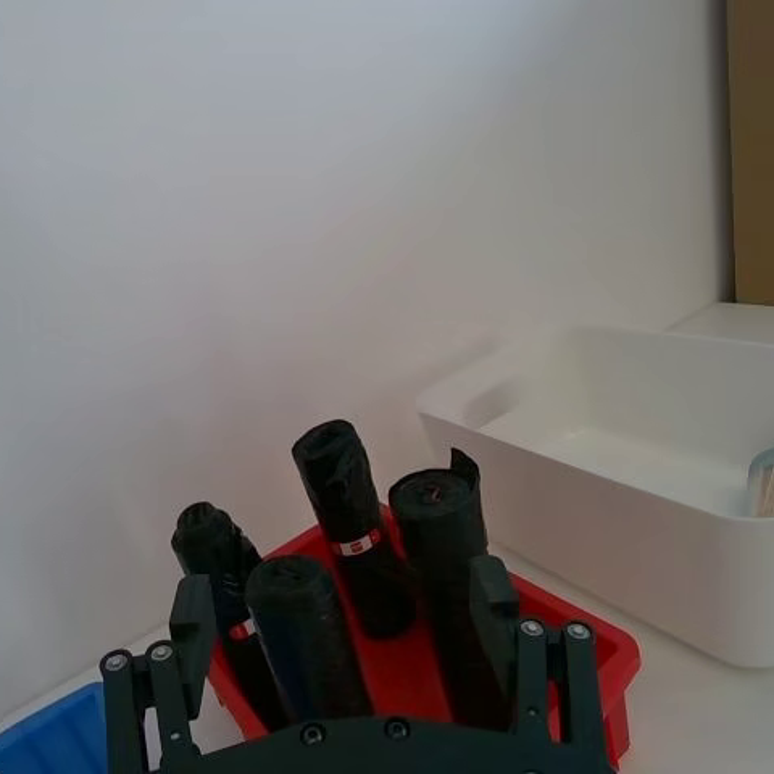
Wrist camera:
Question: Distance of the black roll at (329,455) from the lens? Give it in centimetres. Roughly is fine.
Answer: 39

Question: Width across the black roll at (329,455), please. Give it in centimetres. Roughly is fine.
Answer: 4

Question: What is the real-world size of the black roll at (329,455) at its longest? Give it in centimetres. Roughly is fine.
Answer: 16

